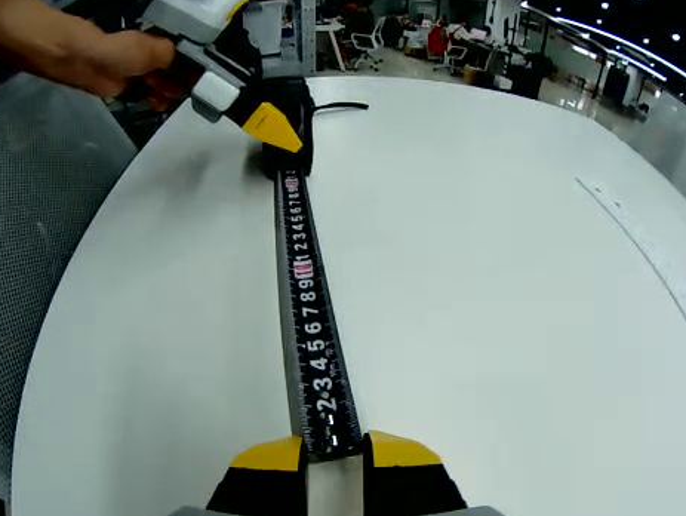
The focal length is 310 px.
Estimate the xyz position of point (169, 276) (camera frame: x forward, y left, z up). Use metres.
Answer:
(0.194, 0.120, -0.011)

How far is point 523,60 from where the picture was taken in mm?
3543

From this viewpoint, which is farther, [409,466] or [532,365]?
[532,365]

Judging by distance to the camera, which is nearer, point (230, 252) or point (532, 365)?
point (532, 365)

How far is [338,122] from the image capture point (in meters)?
0.389

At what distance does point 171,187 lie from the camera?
27.8cm

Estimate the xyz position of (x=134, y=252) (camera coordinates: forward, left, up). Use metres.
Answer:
(0.211, 0.167, 0.008)

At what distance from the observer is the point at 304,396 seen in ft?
0.395

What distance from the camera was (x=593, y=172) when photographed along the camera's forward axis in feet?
1.215

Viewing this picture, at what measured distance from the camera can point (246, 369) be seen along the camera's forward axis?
0.150 meters

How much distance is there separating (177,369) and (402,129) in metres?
0.365

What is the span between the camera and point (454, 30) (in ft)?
12.259

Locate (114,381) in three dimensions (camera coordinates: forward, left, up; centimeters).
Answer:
(13.6, 13.3, -6.8)

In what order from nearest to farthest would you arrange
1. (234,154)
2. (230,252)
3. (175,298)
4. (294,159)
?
(175,298) → (230,252) → (294,159) → (234,154)

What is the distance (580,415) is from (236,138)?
16.80 inches

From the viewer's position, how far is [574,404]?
13.3 centimetres

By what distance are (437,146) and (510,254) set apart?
0.185 metres

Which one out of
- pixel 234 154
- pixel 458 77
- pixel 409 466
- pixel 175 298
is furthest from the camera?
pixel 458 77

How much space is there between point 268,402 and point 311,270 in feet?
0.257

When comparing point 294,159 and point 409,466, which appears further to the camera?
point 294,159

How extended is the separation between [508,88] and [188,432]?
5.079 meters

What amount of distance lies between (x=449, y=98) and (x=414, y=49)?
201.41 inches

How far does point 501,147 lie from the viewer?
0.369 meters
